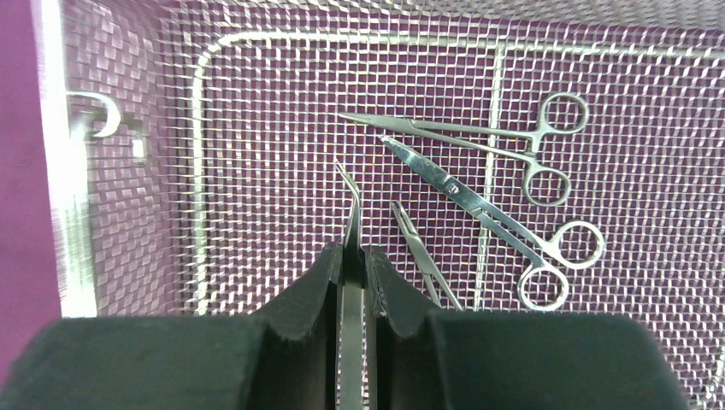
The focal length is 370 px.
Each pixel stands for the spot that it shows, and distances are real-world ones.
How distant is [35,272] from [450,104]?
0.244 metres

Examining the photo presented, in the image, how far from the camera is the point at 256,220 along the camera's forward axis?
0.200 metres

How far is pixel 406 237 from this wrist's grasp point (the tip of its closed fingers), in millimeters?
57

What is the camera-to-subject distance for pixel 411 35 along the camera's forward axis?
0.186m

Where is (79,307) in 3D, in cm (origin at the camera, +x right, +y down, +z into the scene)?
(-10.4, 3.8, 13.6)

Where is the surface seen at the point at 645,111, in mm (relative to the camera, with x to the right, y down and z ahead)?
(154, -50, 196)

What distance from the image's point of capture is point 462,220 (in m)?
0.201

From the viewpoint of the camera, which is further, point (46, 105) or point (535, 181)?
point (535, 181)

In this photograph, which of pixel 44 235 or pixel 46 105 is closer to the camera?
pixel 46 105

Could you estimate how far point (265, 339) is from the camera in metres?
0.040

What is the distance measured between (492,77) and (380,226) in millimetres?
97

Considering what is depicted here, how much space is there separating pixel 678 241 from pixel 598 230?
48 millimetres

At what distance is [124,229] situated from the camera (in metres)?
0.156

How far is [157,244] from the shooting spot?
18.4 centimetres

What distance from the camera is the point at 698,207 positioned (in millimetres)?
205

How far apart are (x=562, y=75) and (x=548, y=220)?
77 mm

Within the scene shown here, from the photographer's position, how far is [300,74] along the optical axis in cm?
18.9

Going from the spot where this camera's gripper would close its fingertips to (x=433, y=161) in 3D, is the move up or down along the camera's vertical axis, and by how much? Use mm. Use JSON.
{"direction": "up", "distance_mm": 41}

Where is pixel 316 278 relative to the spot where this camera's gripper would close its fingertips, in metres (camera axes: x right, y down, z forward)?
(-0.009, 0.002, -0.045)

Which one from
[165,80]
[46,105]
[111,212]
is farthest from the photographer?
[165,80]

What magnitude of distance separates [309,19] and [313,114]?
0.046 meters

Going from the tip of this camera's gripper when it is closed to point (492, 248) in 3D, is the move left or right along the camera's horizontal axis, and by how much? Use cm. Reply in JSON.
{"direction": "right", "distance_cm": 7.6}

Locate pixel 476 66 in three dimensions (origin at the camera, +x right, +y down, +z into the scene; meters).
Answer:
(0.060, -0.071, 0.189)

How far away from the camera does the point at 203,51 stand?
18.5 cm

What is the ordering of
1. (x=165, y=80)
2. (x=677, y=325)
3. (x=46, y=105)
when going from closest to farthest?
(x=46, y=105), (x=165, y=80), (x=677, y=325)

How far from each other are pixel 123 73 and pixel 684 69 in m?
0.271

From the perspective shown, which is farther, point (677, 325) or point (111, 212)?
point (677, 325)
